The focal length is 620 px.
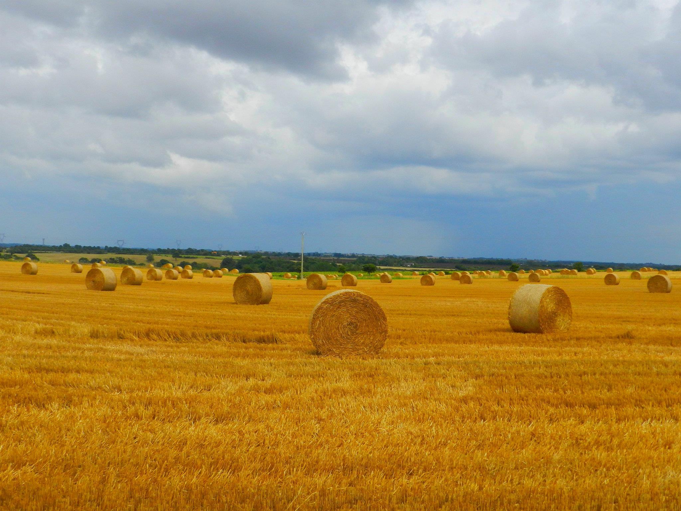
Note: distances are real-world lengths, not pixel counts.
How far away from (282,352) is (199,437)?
248 inches

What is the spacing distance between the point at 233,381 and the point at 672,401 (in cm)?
543

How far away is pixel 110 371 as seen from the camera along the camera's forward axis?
8.64m

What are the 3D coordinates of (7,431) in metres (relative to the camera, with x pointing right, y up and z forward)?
(-3.01, -1.59, 5.65)

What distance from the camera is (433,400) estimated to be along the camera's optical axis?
24.2 ft

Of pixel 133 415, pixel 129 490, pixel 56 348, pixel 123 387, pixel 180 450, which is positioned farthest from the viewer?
pixel 56 348

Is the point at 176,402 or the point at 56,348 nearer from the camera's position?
the point at 176,402

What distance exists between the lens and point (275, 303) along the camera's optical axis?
2595 centimetres

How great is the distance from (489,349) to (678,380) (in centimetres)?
422

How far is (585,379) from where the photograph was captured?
28.3 ft

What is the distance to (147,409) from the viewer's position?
21.5 ft

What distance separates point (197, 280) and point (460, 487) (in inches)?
1859

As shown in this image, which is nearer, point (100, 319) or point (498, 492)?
point (498, 492)

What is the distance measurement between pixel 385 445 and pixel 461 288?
1502 inches

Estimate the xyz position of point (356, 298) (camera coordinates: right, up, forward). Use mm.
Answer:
(341, -917, 13188)

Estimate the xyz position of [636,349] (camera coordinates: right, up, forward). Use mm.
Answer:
(5974, -1895, 12594)

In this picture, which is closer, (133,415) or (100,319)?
(133,415)

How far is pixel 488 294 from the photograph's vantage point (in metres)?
35.7

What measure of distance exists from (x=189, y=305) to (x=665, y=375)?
17.6 meters

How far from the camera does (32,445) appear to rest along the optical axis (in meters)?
5.25

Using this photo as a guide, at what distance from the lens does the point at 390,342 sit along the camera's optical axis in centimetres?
1404

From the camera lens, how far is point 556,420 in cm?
652

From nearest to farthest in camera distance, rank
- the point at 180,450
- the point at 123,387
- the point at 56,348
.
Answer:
the point at 180,450 < the point at 123,387 < the point at 56,348
